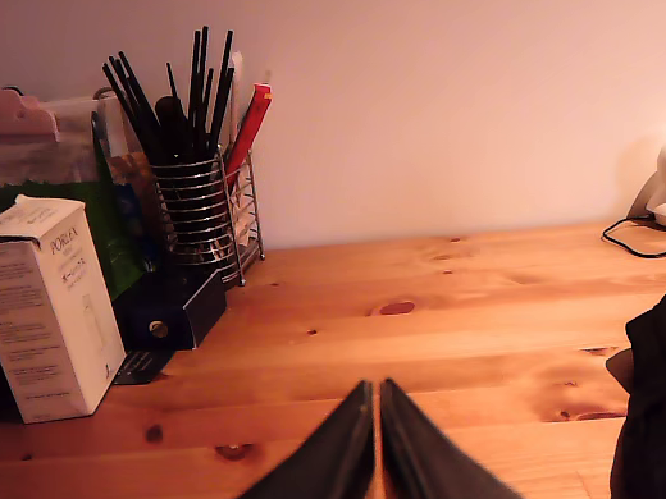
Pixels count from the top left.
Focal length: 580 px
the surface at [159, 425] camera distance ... 46.2 centimetres
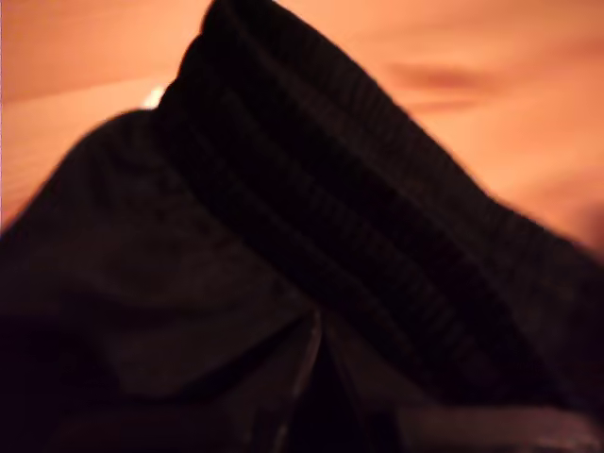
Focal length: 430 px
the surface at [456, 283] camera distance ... 14.8 centimetres
